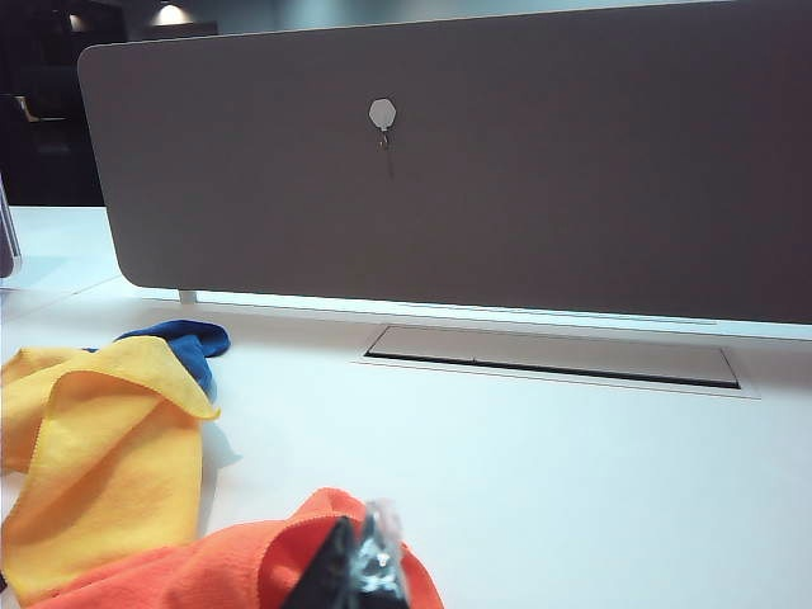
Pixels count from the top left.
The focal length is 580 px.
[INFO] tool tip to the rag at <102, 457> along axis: 19.4 centimeters
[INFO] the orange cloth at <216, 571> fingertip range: 20.0 centimeters
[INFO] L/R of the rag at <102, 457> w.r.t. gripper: left
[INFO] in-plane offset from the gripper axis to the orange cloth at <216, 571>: 8.1 centimeters to the left, 15.6 centimeters down
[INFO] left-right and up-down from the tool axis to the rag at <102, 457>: 19.1 centimeters to the left, 19.2 centimeters down
